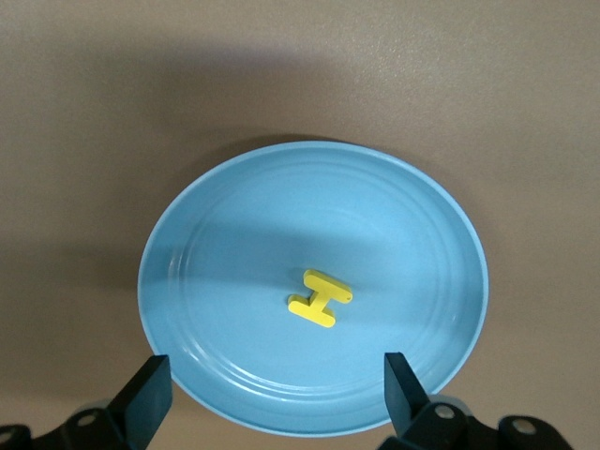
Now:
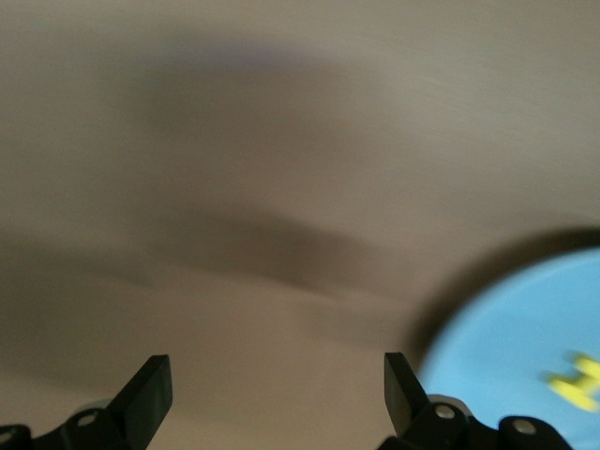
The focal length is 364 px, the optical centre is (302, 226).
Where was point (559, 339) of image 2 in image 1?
[282, 259]
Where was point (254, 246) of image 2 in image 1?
out of view
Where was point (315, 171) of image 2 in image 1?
out of view
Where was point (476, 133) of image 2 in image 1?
[118, 54]
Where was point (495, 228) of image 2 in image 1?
[177, 152]
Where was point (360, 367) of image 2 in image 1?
[112, 316]
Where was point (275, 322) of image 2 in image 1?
[11, 282]
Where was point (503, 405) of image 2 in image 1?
[258, 335]
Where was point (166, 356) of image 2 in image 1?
on the gripper
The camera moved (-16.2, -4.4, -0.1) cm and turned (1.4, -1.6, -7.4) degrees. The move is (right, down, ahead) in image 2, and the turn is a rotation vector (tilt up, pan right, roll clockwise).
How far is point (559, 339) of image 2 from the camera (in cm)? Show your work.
Same point in image 1: (282, 259)
Lens distortion: small
Without the rotation = (282, 259) rotated by (-1.4, 1.6, 7.4) degrees = (287, 266)
Disparity in x = 287 - 559 = -272 px
Pixels from centre = 287 - 302 = -15 px
Depth = (focal length × move right - pixels from centre × move ahead) / disparity = (364 × (-16.2) - (-15) × (-0.1)) / (-272) = (-5896.8 - 1.5) / (-272) = -5898.3 / (-272) = 21.7 cm
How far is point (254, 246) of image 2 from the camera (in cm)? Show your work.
Same point in image 1: out of view, so can't triangulate
Depth ≈ 21.2 cm
